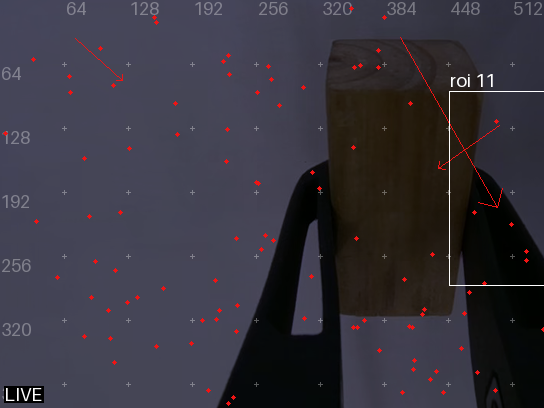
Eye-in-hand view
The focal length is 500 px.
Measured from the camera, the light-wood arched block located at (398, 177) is 10.0 cm away.
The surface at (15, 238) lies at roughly 21.5 cm from the camera.
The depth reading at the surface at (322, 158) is 15.9 cm.
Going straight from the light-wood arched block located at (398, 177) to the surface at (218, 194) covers 9.0 cm.
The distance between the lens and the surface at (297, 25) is 14.2 cm.
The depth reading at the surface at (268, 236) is 18.1 cm.
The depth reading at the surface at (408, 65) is 9.9 cm.
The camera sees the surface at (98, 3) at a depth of 15.7 cm.
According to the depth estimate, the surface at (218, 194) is 17.8 cm from the camera.
